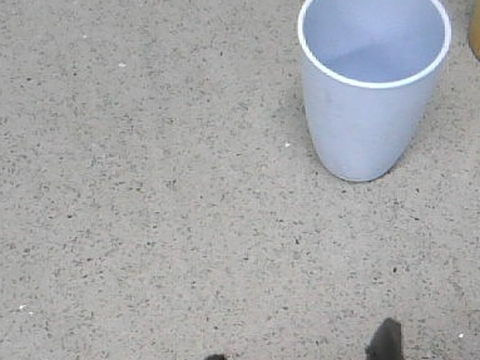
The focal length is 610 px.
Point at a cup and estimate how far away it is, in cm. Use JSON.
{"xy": [375, 43], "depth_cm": 36.3}
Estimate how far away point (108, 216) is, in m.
0.39
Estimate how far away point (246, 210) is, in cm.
38.9
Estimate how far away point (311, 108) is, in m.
0.34
